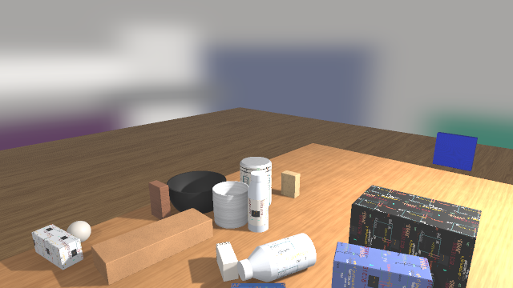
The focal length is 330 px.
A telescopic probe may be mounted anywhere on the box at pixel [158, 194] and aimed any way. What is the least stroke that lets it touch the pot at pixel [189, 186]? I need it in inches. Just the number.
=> 0.6
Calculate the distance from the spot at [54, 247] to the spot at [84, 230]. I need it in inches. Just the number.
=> 2.9
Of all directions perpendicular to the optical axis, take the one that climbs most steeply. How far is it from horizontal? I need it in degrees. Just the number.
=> 74
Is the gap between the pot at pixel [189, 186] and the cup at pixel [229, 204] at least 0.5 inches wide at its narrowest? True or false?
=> false
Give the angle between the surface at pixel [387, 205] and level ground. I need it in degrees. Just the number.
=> 0
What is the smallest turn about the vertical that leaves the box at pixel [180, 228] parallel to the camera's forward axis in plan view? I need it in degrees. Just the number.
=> 46
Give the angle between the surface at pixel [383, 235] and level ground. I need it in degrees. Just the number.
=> 90
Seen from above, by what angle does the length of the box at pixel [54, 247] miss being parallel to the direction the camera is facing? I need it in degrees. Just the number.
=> 57
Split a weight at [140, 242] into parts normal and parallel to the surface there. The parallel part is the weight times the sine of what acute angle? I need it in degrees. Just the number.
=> 0
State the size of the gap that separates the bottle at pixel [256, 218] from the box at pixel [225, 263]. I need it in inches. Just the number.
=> 3.8
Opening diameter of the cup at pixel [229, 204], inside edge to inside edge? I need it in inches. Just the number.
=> 2.9
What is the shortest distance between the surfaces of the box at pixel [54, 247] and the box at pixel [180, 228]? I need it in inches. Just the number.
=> 1.3
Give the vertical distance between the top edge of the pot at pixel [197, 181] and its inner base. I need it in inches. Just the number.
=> 2.1
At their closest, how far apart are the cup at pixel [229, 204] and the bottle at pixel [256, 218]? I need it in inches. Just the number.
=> 0.2
